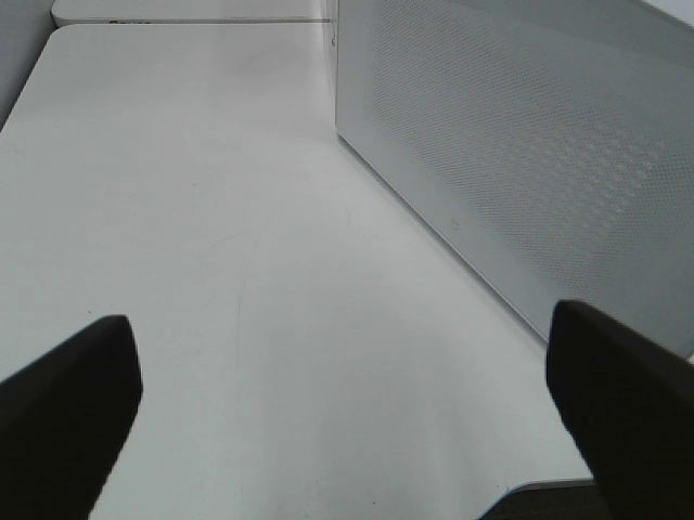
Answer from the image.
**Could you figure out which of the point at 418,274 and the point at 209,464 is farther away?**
the point at 418,274

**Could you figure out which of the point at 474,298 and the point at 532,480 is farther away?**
the point at 474,298

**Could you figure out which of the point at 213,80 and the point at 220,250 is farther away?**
the point at 213,80

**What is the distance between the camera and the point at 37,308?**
roughly 422 mm

